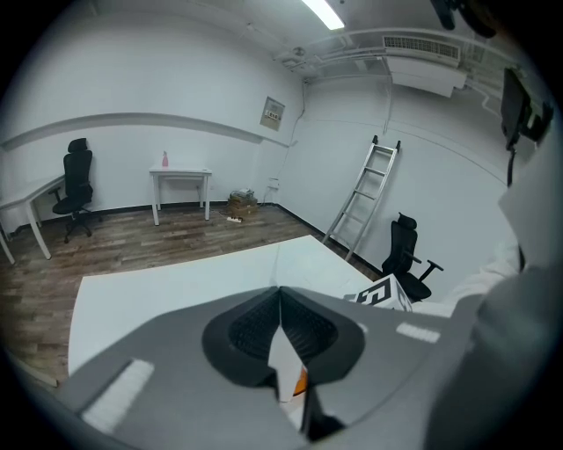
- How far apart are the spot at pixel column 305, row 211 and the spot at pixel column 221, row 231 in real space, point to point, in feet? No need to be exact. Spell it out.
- Five feet
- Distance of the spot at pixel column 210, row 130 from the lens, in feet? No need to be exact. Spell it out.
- Five feet
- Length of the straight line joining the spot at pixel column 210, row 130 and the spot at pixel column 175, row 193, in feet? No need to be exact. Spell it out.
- Three feet
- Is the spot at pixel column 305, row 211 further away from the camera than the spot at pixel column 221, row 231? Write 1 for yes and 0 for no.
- 1
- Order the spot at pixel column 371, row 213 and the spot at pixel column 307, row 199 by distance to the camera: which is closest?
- The spot at pixel column 371, row 213
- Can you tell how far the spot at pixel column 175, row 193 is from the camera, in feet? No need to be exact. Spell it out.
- Five feet
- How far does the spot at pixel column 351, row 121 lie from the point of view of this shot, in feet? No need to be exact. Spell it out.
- Five feet
